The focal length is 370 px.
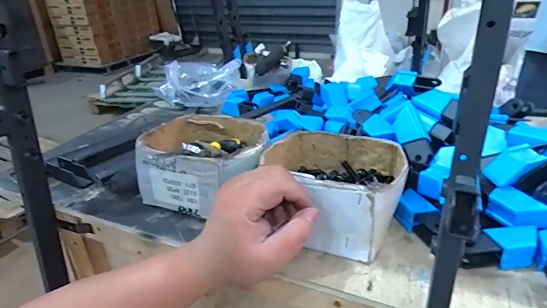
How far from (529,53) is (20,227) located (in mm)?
2276

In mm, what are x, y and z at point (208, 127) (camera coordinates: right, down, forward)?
(-100, -41, 569)

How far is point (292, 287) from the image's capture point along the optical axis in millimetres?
378

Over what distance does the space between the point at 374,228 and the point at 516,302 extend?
0.135m

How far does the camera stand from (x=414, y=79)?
0.605 m

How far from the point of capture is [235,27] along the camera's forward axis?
3.406 ft

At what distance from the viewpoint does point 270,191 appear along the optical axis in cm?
32.8

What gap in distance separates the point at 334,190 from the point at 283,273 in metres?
0.098

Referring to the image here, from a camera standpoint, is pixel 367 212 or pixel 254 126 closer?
pixel 367 212

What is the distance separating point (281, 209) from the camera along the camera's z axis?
1.238ft

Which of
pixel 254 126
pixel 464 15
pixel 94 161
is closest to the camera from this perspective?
pixel 254 126

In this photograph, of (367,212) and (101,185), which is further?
(101,185)

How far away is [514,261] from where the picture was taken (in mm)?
365

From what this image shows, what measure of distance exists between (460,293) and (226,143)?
1.155 ft

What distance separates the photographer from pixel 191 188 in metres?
0.449

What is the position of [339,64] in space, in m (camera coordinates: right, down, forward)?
(0.432, -0.593, 2.448)

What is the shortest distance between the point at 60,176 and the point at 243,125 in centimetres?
29.5

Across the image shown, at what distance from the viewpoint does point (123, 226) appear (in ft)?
1.500

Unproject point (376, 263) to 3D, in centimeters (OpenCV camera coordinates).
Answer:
(10.5, 11.2, 38.0)

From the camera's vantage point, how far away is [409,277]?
0.363 metres

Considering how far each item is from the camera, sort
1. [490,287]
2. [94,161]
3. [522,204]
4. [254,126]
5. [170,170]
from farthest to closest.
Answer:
1. [94,161]
2. [254,126]
3. [170,170]
4. [522,204]
5. [490,287]

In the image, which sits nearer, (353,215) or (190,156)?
(353,215)

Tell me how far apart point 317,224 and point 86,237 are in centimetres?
32.5
